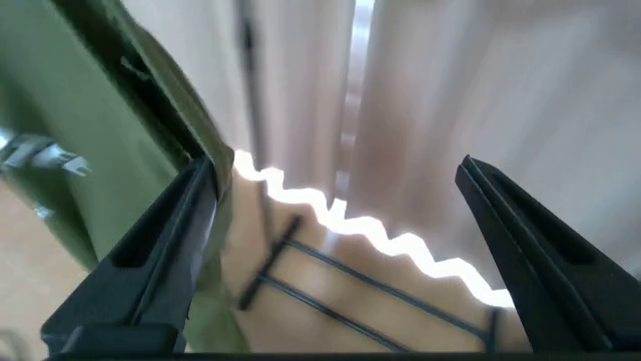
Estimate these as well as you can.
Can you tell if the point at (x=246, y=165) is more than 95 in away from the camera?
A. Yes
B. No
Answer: B
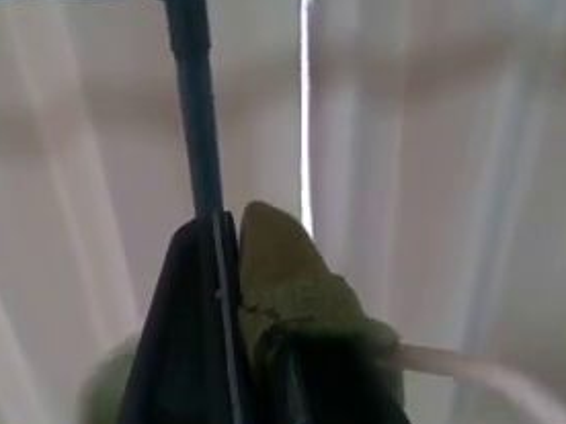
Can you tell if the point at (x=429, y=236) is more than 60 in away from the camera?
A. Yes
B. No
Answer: B
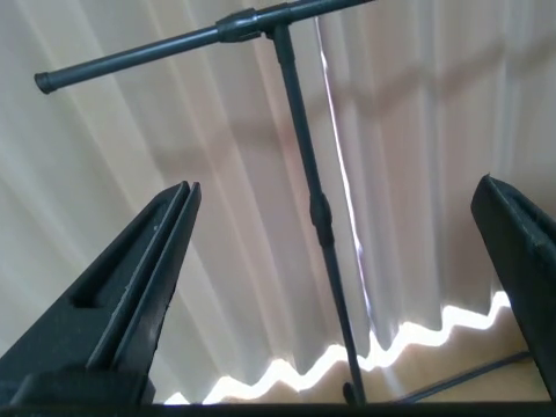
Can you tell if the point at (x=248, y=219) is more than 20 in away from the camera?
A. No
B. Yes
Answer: B
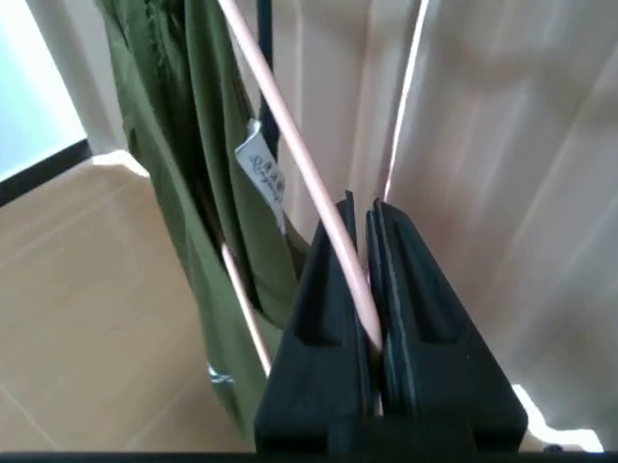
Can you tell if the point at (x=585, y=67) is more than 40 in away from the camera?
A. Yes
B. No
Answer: B
